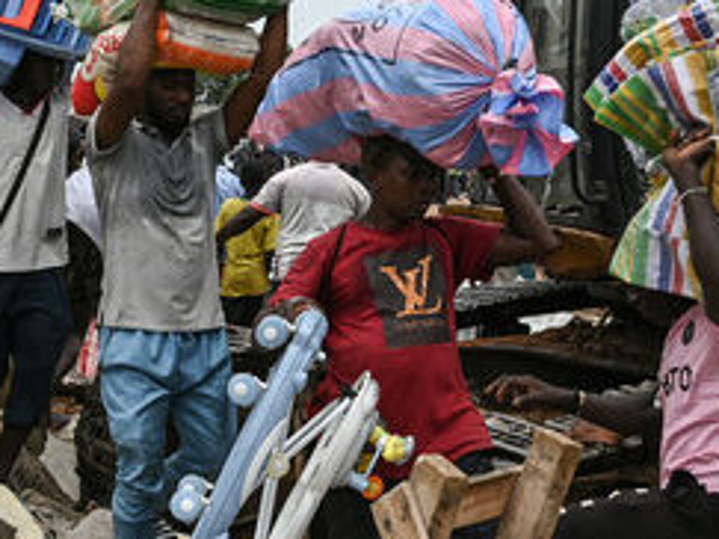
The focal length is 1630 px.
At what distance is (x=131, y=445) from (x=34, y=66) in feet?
5.17

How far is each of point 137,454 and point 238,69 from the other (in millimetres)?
1028

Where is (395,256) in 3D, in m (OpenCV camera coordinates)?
(0.08, -0.03, 3.73)

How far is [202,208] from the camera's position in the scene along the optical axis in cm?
438

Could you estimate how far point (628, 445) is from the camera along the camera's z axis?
5.04 meters

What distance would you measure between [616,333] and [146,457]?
2201 mm

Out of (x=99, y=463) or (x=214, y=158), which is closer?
(x=214, y=158)

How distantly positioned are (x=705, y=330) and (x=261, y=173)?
572 centimetres

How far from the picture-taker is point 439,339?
3.71m

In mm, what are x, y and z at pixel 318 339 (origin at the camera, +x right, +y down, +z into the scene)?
(-78, 133, 3218)

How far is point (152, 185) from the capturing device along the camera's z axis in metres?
4.35

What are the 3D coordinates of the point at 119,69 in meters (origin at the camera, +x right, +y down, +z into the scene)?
(-0.57, -0.48, 3.93)

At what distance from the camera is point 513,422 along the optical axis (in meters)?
5.25

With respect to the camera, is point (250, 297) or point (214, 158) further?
point (250, 297)

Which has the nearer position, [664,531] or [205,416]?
[664,531]

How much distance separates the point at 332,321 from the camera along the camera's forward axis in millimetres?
3702

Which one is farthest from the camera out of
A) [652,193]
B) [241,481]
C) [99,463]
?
[99,463]

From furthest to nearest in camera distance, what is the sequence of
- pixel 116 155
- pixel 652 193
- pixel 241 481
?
pixel 116 155, pixel 652 193, pixel 241 481

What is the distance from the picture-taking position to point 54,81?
5.41m

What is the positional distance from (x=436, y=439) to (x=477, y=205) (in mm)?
2076

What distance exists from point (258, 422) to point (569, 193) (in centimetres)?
223

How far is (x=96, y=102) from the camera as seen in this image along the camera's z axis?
429 centimetres

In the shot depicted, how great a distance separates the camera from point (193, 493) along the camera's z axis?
9.86 ft
